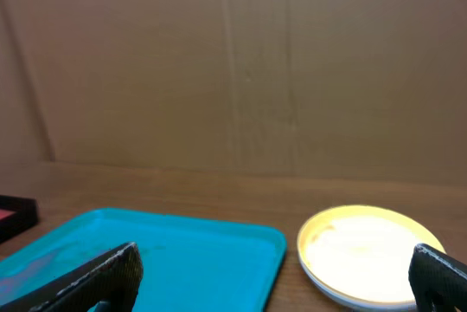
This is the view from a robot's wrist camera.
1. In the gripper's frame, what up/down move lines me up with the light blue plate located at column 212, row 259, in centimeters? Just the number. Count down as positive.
+23.7
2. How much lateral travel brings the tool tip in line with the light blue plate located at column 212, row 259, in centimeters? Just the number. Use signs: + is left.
+9.2
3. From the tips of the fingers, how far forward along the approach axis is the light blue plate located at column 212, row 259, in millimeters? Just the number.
236
